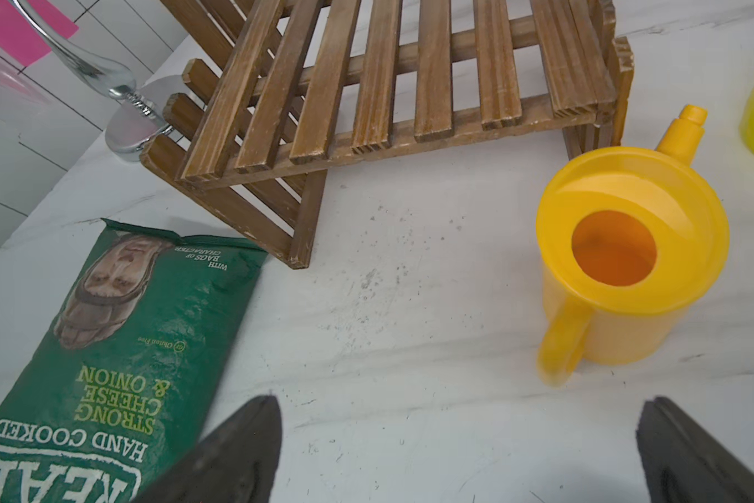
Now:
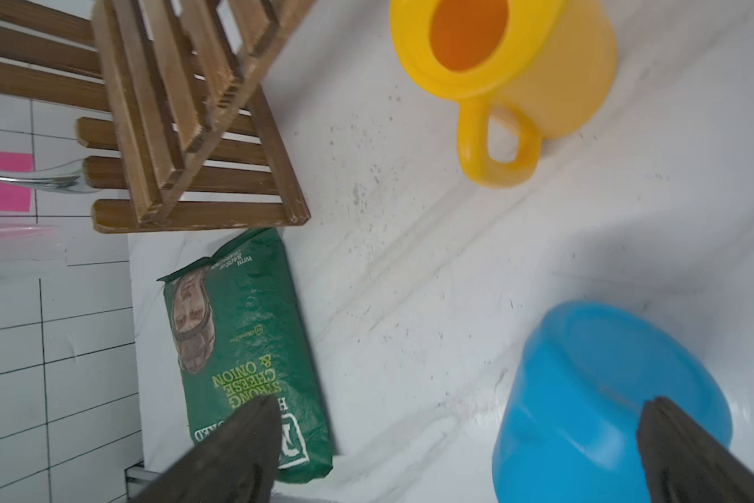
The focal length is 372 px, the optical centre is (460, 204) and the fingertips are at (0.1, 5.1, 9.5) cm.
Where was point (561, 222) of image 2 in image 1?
[563, 443]
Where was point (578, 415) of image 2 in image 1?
out of view
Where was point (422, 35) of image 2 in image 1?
[569, 226]
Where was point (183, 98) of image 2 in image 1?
[319, 119]
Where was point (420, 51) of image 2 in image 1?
[561, 238]
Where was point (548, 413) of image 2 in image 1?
out of view
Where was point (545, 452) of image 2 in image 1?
out of view
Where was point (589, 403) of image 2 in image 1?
out of view
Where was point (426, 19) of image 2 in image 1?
[579, 217]
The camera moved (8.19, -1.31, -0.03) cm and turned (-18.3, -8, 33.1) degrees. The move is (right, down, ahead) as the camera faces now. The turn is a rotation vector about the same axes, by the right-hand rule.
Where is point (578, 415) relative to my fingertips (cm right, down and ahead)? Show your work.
Match in image 1: out of view, so can't triangulate
Depth: about 15.8 cm
Right of the camera: about 5.0 cm
Down from the camera: about 8.4 cm
From the fingertips = (right, down, depth) - fingertips = (5.0, 8.4, 15.8) - (0.1, 5.1, 9.5) = (4.9, 3.3, 6.3) cm
Would the fingertips close on that exact spot? no
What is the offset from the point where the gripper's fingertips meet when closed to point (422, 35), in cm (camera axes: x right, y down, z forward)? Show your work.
Match in image 1: (569, 226)
Lens distortion: small
Without the rotation = (569, 226) rotated by (18.3, 8, -33.1) degrees = (592, 21)
Disparity in x = 592 - 422 = 170 px
Pixels from centre = 592 - 460 = 132 px
Depth = (focal length * move right - pixels from centre * move ahead) / disparity = (372 * 8.19 - 132 * (-0.03)) / 170 = (3046.68 - (-3.96)) / 170 = 3050.64 / 170 = 17.9 cm
Right of the camera: about -1.8 cm
Down from the camera: about -7.6 cm
From the fingertips = (right, down, depth) - fingertips = (-1.8, -7.6, 17.9) - (0.1, 5.1, 9.5) = (-1.9, -12.7, 8.4) cm
Would the fingertips close on that exact spot? no
